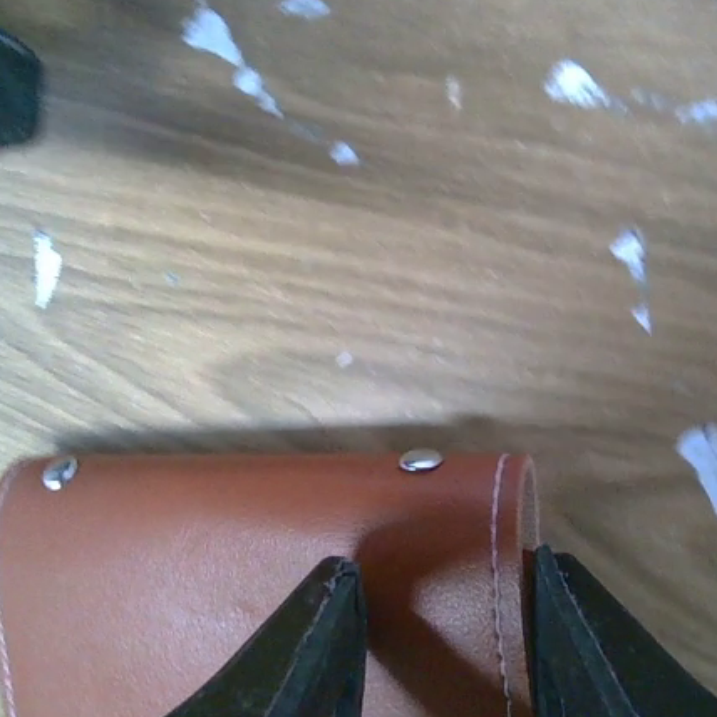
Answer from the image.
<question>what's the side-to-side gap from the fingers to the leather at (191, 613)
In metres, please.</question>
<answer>left: 0.042m</answer>
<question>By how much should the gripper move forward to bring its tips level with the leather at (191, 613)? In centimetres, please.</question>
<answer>around 0.7cm</answer>
